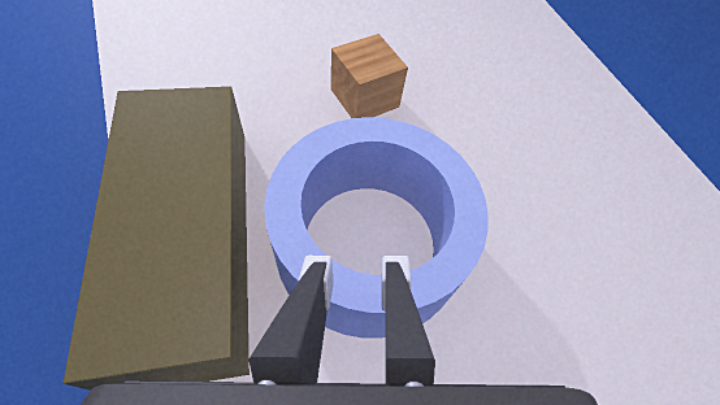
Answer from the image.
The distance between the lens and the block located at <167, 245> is 19 centimeters.
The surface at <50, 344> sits 21 centimeters from the camera.
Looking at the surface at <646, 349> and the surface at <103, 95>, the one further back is the surface at <103, 95>.
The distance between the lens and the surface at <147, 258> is 18 centimeters.
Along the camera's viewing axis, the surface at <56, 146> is 26 centimeters out.
